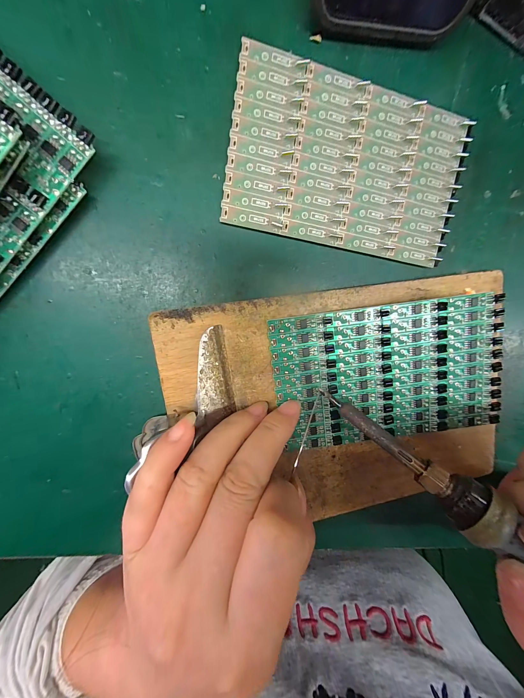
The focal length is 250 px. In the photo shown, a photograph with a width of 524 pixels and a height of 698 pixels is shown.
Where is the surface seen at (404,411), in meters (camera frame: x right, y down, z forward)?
(0.085, 0.037, 0.147)

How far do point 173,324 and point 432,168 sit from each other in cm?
16.6

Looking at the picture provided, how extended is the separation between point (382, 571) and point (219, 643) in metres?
0.18

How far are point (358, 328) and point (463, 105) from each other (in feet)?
0.46

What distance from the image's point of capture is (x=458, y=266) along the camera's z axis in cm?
15.5

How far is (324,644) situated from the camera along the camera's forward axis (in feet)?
0.52

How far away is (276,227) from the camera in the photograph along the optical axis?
0.13m

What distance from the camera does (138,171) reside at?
0.390ft

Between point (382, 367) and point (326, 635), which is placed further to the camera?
point (326, 635)

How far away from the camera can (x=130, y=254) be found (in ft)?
0.41

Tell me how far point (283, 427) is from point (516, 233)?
0.633ft

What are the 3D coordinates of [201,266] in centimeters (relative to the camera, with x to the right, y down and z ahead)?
(-3.2, -4.4, 13.0)

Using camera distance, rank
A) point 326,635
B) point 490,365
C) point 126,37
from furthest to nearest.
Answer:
point 326,635, point 490,365, point 126,37

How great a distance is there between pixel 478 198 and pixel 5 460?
0.31 m

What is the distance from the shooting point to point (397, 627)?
6.49 inches

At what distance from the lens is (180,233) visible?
126 mm

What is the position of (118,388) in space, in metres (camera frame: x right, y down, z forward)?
(-0.078, 0.021, 0.133)

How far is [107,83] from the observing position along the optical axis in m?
0.11

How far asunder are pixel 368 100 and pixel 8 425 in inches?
9.84

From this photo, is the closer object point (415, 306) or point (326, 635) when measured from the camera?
point (415, 306)

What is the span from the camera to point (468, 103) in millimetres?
138

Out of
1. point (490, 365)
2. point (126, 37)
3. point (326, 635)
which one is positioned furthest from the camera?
point (326, 635)

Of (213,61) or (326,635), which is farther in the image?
(326,635)
